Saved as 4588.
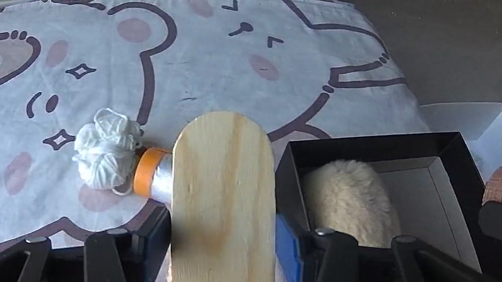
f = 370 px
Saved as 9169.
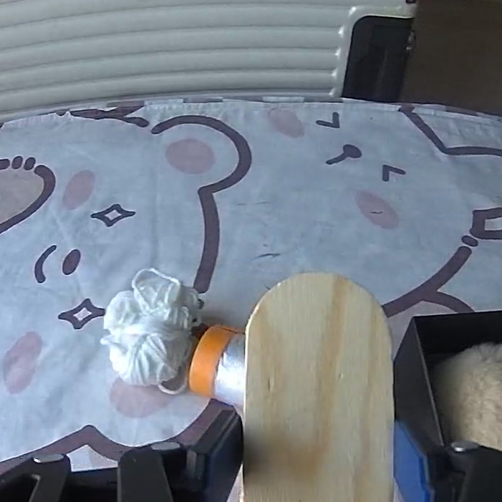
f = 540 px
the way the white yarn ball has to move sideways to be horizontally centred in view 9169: right.
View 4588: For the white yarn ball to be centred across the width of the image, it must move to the right.
